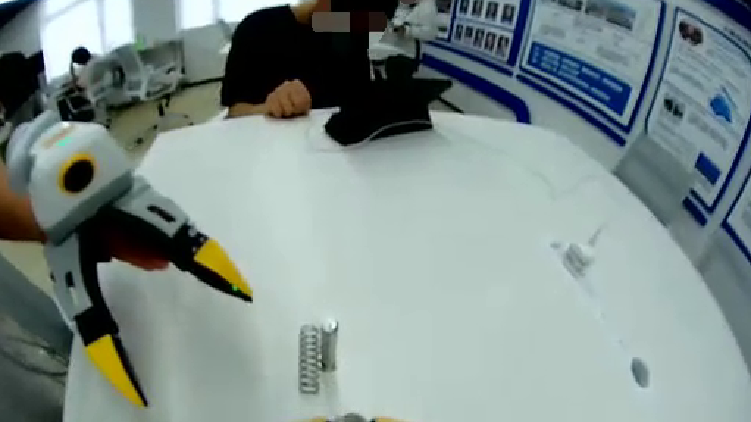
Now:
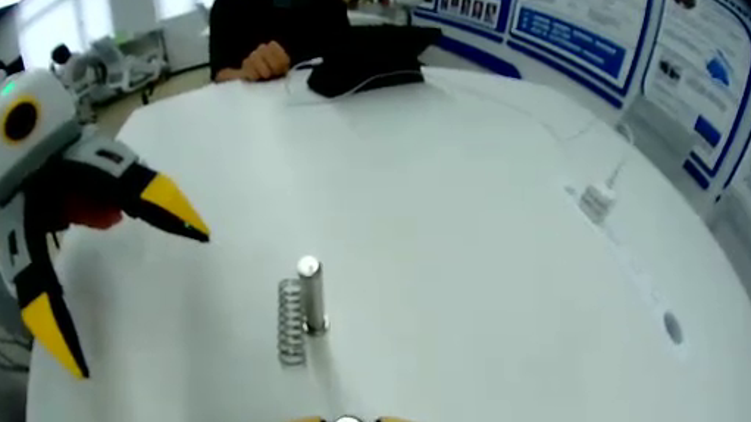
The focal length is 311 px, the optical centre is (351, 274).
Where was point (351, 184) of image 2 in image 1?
[361, 240]
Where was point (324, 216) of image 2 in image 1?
[337, 270]
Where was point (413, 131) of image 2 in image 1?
[418, 187]
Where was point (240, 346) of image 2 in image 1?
[267, 376]
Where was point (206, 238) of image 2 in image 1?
[250, 300]
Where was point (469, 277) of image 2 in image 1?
[454, 328]
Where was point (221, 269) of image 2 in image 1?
[250, 311]
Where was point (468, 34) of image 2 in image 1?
[479, 66]
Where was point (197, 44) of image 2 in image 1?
[214, 58]
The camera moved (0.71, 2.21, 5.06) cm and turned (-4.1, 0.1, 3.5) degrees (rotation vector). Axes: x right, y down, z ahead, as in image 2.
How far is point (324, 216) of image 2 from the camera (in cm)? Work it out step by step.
Match in image 1: (337, 270)
Lens distortion: small
Without the rotation = (337, 270) rotated by (4.1, -0.1, -3.5) degrees = (336, 249)
Parallax in y = 249 - 216 = 33 px
Pixels from centre = 249 - 274 = -25 px
Depth = (focal length × move down - pixels from centre × move ahead) / parallax = (311 × 2.21 - (-25) × 5.06) / 33 = (687.31 - (-126.5)) / 33 = 813.81 / 33 = 24.7 cm
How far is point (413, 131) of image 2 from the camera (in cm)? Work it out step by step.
Match in image 1: (418, 187)
Lens distortion: too large to triangulate
Depth by eye ≈ 35.4 cm
